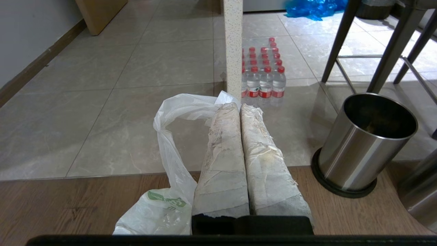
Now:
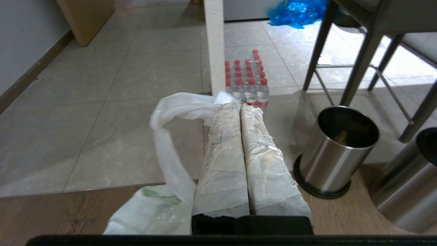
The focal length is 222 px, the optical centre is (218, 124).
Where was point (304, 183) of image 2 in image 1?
[323, 179]
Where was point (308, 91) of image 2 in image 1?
[327, 83]
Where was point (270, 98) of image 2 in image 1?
[286, 89]
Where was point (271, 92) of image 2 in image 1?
[288, 82]
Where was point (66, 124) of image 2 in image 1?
[73, 110]
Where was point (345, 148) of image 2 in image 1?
[376, 138]
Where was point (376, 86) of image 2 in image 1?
[403, 80]
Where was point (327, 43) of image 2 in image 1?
[349, 35]
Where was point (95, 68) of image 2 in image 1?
[105, 56]
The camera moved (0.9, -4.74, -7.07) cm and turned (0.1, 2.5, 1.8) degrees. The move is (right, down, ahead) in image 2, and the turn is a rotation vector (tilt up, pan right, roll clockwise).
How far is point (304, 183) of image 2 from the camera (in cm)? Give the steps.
Same point in image 1: (323, 179)
Lens distortion: small
With the camera's turn undone = (323, 179) rotated by (-0.1, -2.5, -1.8) degrees = (313, 175)
Parallax in x = 313 - 304 = 9 px, too small to triangulate
Depth by eye: about 89.3 cm
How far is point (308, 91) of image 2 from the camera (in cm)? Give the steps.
Same point in image 1: (327, 83)
Lens distortion: small
With the camera's turn undone = (327, 83) rotated by (-0.1, -2.5, -1.8) degrees = (314, 81)
Parallax in y = 81 - 91 = -10 px
Pixels from centre = 81 - 124 = -43 px
Depth = (focal length * move down - pixels from centre * move ahead) / parallax = (222 * (-4.74) - (-43) * (-7.07)) / (-10) = (-1052.28 - 304.01) / (-10) = -1356.29 / (-10) = 135.6 cm
